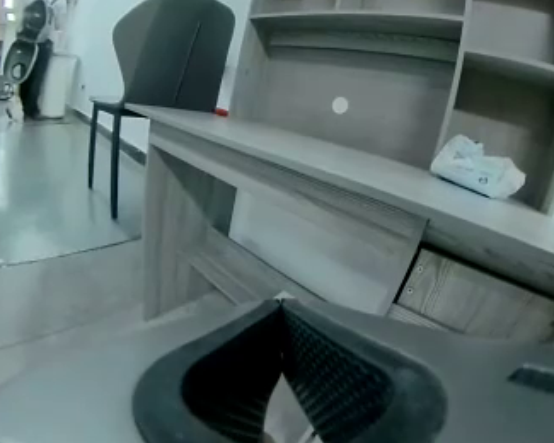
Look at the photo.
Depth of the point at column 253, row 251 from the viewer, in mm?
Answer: The camera is 977 mm from the point at column 253, row 251.
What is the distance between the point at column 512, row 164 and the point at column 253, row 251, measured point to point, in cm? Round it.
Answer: ~83 cm
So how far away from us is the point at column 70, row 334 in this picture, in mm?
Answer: 677 mm from the camera.
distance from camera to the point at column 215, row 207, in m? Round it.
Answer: It's 0.86 m away.
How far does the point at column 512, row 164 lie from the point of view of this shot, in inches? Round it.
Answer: 16 in or so.
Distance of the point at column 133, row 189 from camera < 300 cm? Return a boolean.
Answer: True
